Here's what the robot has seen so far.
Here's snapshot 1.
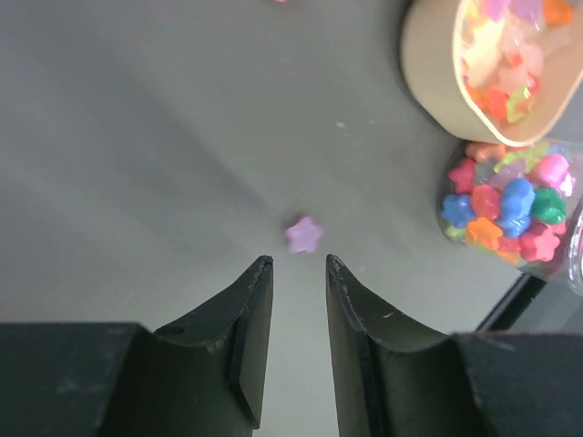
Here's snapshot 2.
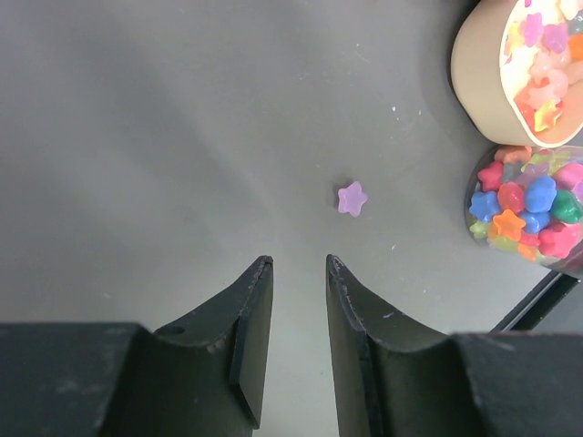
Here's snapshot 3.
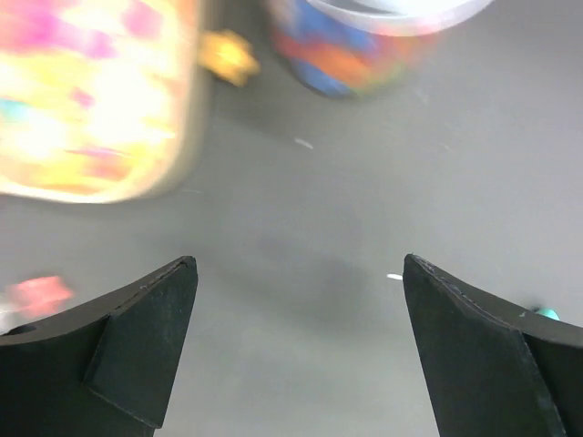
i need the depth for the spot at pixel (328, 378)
The picture puts the spot at pixel (328, 378) at a depth of 19.9cm.
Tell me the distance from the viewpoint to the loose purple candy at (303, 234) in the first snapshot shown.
The loose purple candy at (303, 234) in the first snapshot shown lies at roughly 19.8cm from the camera.
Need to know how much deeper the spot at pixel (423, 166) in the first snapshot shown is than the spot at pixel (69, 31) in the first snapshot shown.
Seen from the camera, the spot at pixel (423, 166) in the first snapshot shown lies further off than the spot at pixel (69, 31) in the first snapshot shown by about 9.4cm.
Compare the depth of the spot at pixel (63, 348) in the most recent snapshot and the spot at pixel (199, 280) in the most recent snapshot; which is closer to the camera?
The spot at pixel (63, 348) in the most recent snapshot and the spot at pixel (199, 280) in the most recent snapshot differ in depth, and the closer of them is the spot at pixel (63, 348) in the most recent snapshot.
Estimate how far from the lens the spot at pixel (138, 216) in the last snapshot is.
The spot at pixel (138, 216) in the last snapshot is at a depth of 19.2cm.
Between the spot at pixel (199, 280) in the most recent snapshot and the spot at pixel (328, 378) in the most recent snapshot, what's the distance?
The spot at pixel (199, 280) in the most recent snapshot and the spot at pixel (328, 378) in the most recent snapshot are 9.1cm apart.
